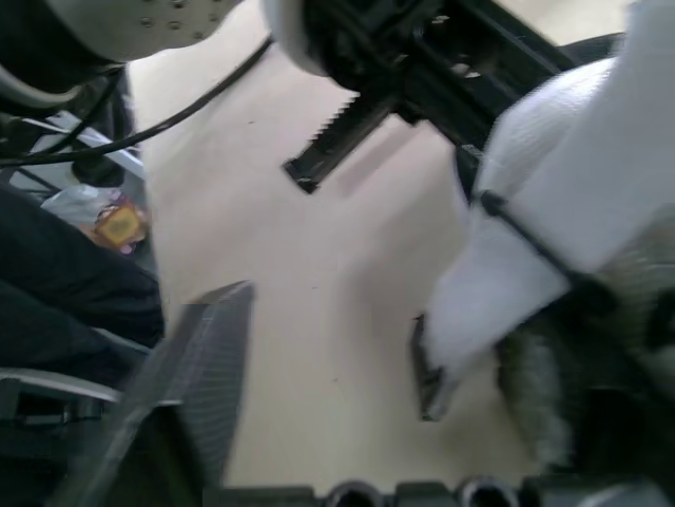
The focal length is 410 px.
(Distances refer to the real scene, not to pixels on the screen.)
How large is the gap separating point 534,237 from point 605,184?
14 mm

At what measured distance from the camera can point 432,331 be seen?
0.277ft

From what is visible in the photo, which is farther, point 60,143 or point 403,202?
point 60,143

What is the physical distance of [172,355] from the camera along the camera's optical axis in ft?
0.220

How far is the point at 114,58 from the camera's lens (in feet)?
0.577

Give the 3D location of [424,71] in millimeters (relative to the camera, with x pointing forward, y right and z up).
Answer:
(113, 24, 50)

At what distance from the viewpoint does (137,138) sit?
0.238 metres

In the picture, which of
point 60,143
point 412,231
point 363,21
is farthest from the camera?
point 60,143

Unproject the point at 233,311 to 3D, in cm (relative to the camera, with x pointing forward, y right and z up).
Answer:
(8.6, -2.2, -1.2)

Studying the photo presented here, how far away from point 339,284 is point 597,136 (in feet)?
0.349

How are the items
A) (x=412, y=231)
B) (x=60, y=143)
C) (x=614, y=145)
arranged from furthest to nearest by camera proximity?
(x=60, y=143)
(x=412, y=231)
(x=614, y=145)

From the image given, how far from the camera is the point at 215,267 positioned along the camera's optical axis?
0.192 m

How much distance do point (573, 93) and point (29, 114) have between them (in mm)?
230

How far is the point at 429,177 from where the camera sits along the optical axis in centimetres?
15.9

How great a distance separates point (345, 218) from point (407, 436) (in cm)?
8.6

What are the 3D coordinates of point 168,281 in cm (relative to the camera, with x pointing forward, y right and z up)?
(20.1, -8.4, -1.3)

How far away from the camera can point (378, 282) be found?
151 mm

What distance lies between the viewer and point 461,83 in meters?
0.105

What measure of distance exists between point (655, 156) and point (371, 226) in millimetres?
106

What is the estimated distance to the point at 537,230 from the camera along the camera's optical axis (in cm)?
6.7

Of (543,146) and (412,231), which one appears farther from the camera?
(412,231)

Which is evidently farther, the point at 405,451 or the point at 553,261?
the point at 405,451

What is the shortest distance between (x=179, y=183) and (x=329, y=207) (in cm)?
10.1
